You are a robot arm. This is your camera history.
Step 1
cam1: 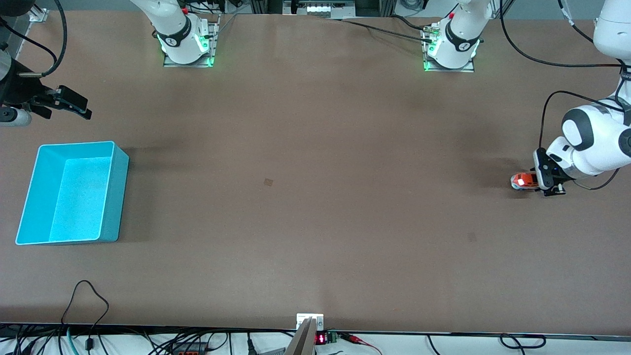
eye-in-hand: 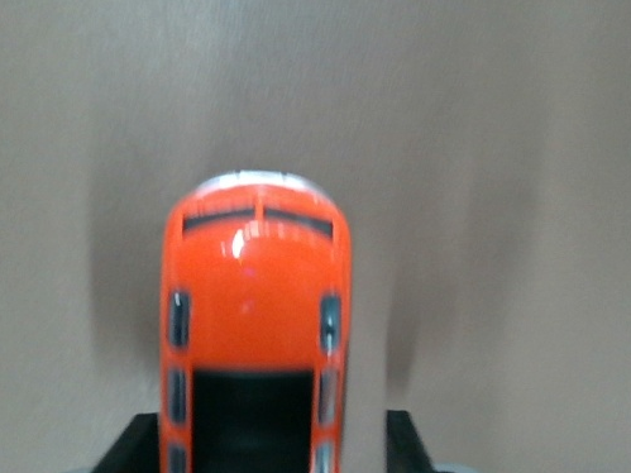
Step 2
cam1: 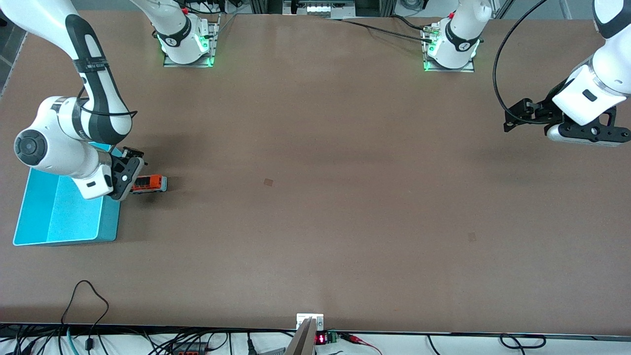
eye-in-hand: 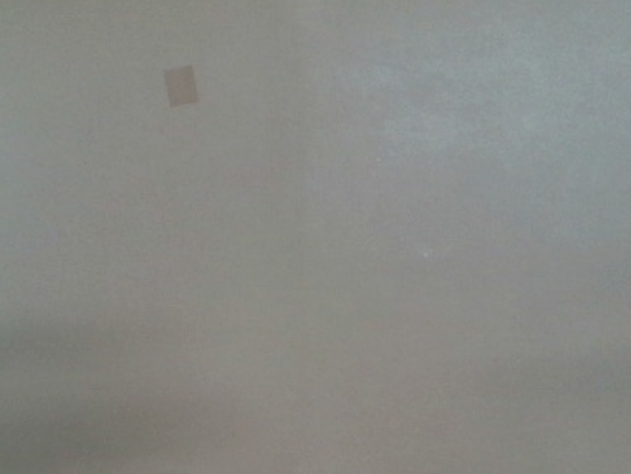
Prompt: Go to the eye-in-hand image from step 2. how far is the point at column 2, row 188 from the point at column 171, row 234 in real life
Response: 0.140 m

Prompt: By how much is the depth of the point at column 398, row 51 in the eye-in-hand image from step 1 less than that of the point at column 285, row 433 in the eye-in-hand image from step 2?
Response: 0.393 m

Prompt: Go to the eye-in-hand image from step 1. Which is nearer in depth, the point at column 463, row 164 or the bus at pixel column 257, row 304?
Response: The bus at pixel column 257, row 304

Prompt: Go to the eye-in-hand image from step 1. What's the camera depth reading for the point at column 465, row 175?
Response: 0.157 m

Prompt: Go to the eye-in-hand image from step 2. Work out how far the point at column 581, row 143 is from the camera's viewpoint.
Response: 0.555 m

